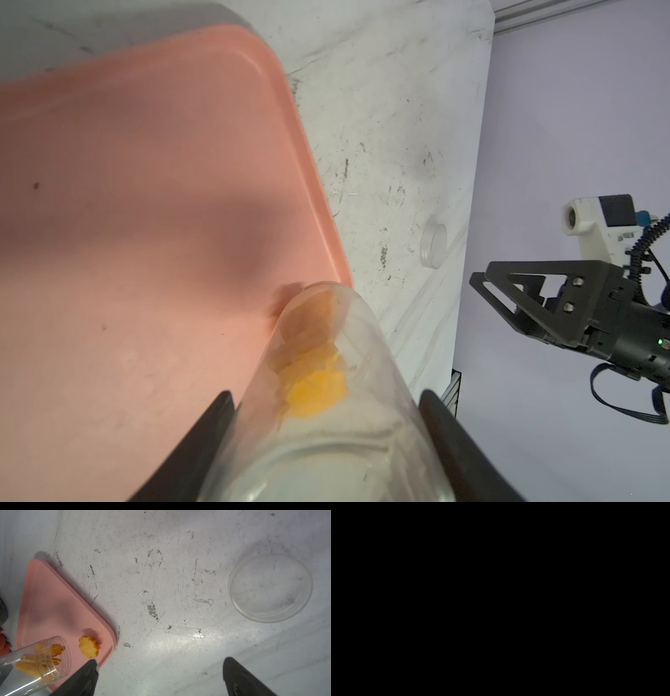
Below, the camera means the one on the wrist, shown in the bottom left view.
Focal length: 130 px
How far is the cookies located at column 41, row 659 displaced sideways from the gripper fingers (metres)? 0.184 left
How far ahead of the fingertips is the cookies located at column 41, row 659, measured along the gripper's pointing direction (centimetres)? 7.4
